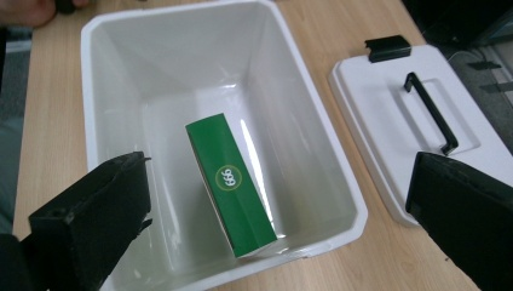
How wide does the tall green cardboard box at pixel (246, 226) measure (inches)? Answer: 1.1 in
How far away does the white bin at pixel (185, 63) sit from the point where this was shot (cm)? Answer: 30.1 cm
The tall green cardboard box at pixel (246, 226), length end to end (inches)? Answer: 3.6 in
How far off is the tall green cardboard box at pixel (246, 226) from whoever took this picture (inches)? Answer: 6.2 in
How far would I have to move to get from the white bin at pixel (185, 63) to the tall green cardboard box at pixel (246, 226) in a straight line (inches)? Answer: 8.5 in
